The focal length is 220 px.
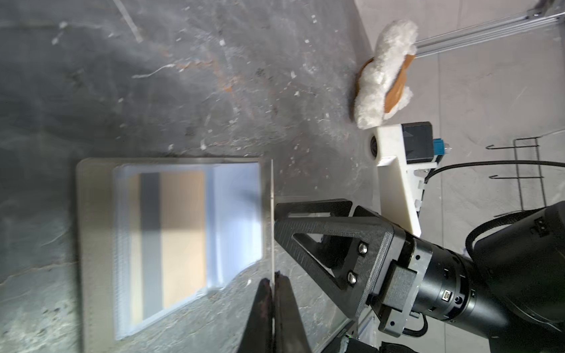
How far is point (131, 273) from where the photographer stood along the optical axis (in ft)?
0.459

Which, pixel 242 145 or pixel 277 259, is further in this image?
pixel 277 259

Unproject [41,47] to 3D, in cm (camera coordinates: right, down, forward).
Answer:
(-12.1, -6.0, 10.5)

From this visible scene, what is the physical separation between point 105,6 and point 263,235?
0.717 ft

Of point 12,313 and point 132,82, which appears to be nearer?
point 12,313

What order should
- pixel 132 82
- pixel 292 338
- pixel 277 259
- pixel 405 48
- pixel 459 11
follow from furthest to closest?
pixel 459 11 → pixel 405 48 → pixel 277 259 → pixel 132 82 → pixel 292 338

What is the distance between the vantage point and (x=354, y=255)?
159mm

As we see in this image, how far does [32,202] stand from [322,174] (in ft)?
1.137

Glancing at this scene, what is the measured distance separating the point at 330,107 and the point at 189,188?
32.5 cm

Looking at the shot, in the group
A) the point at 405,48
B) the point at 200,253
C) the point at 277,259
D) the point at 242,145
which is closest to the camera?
the point at 200,253

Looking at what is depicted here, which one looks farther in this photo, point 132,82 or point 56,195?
point 132,82

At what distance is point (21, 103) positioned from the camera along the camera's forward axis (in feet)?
0.329

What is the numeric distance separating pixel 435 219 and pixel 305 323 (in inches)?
21.02

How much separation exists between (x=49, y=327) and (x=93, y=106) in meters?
0.110

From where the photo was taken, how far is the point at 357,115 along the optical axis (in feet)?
1.615

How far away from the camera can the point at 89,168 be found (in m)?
0.122

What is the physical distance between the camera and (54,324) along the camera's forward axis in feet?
0.369

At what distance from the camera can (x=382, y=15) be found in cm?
63.3

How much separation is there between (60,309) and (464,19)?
3.140 feet

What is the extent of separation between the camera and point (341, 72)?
0.472 m

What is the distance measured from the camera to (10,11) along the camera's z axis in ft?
0.316

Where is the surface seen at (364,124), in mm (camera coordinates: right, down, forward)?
(178, -107, 492)

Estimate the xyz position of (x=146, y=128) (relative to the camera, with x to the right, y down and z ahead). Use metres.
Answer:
(-0.093, -0.031, 0.148)
